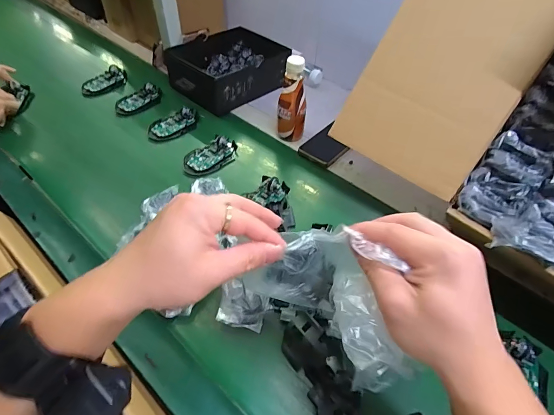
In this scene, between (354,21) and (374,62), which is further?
(354,21)

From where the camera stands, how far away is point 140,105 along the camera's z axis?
2.511 feet

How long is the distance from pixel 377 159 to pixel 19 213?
570mm

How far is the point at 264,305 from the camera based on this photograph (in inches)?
17.65

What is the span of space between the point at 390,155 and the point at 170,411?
0.416 meters

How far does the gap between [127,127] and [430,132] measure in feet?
1.981

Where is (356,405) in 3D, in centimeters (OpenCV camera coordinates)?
(8.8, 22.1, 37.7)

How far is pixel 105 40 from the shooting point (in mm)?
1038

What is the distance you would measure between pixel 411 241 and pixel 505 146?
28.5cm

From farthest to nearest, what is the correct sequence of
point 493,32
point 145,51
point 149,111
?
point 145,51, point 149,111, point 493,32

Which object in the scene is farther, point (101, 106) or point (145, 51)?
point (145, 51)

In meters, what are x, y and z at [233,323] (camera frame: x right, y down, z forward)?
(-0.056, 0.150, 0.438)

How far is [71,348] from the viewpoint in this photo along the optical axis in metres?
0.225

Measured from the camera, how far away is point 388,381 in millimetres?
296

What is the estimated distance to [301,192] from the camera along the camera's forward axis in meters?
0.702

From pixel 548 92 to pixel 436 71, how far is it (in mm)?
128

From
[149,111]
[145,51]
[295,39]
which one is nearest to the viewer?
[149,111]

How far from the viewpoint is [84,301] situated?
0.230 meters

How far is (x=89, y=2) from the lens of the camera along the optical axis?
1064mm

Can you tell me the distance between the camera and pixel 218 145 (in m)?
0.666

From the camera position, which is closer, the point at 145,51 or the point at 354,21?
the point at 354,21

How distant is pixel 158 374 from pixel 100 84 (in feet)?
2.278

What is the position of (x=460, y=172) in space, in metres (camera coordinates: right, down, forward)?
(0.227, -0.043, 0.418)
